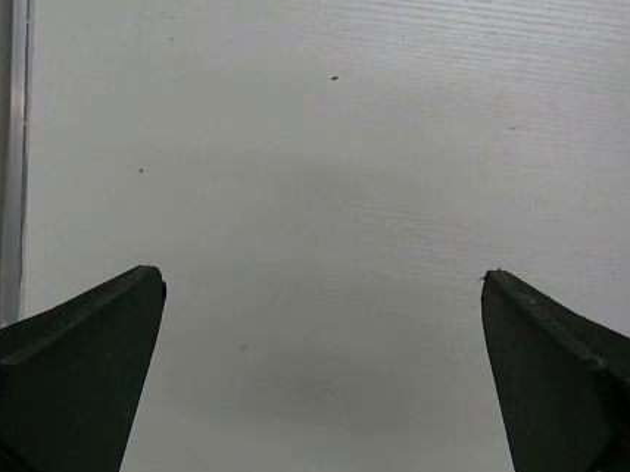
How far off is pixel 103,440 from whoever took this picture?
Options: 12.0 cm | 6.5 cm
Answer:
12.0 cm
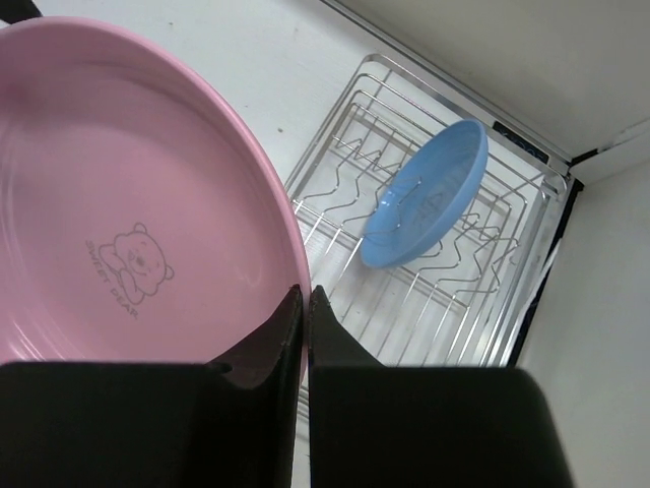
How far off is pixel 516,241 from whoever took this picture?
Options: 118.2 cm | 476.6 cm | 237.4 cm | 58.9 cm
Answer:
58.9 cm
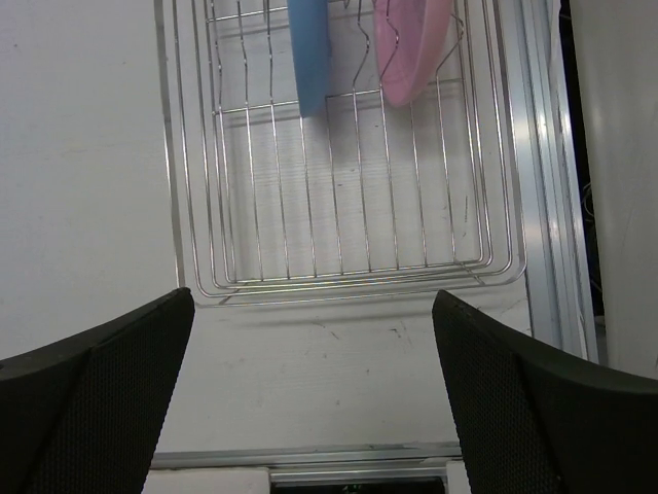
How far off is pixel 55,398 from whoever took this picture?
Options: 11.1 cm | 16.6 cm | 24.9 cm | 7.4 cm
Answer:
7.4 cm
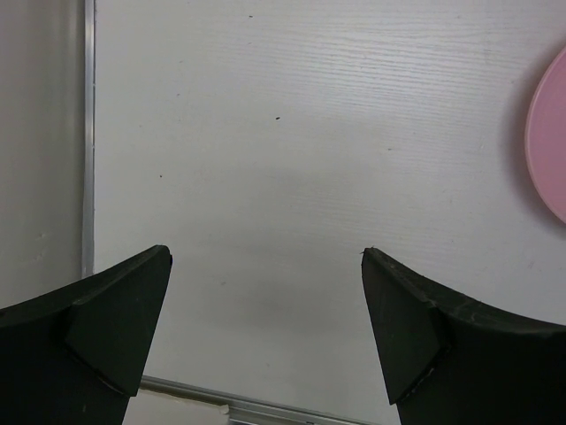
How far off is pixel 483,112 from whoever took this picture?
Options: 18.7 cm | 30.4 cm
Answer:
30.4 cm
